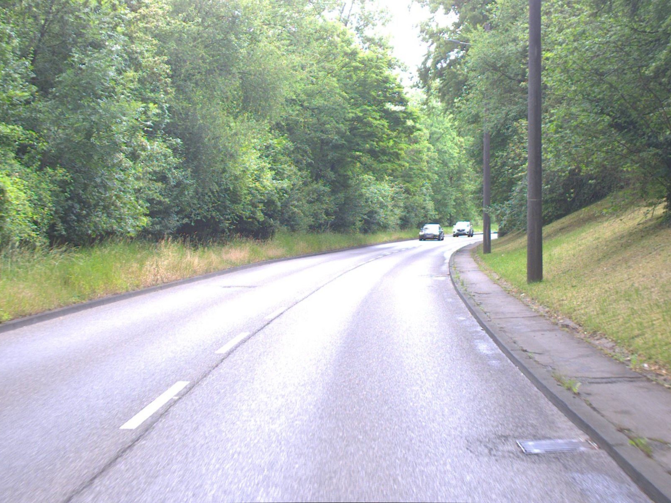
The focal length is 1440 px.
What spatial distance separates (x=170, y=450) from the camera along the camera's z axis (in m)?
9.66

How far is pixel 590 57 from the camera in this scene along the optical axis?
31835 millimetres

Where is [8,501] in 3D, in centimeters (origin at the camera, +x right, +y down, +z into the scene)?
(-177, 135, 782)

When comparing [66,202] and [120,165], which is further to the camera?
[120,165]

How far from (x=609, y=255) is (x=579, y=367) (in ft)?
57.8

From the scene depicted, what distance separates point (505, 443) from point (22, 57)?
18984 mm

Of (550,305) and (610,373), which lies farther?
(550,305)

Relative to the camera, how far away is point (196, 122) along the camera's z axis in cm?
4375

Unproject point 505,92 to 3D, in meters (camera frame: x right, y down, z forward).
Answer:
(6.52, -6.07, 55.05)

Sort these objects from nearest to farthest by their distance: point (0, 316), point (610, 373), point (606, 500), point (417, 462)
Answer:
point (606, 500), point (417, 462), point (610, 373), point (0, 316)

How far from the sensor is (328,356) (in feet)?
53.8

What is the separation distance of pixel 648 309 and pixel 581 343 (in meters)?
1.61

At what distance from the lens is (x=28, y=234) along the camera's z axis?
25.4m

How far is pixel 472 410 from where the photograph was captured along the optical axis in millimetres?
11826

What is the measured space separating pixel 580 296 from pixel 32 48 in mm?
12710

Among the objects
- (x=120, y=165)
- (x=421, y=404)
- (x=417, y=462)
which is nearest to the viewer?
(x=417, y=462)

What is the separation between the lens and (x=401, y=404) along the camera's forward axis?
12.1 m

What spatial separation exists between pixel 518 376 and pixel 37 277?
41.6 feet

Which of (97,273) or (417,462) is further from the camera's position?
(97,273)

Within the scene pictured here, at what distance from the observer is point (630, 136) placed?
30373mm

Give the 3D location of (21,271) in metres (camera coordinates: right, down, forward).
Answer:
(-4.86, 0.31, 22.23)

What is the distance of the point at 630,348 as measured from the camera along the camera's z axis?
14.5m

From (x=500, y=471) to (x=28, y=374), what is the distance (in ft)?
22.0
